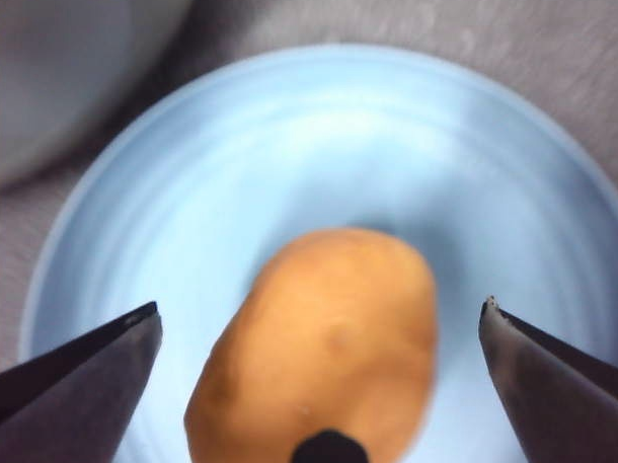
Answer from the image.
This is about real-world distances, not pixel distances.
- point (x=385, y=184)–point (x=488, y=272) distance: 2 inches.
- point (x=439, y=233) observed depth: 7 inches.
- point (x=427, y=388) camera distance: 5 inches.
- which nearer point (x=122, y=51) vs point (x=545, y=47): Point (x=122, y=51).
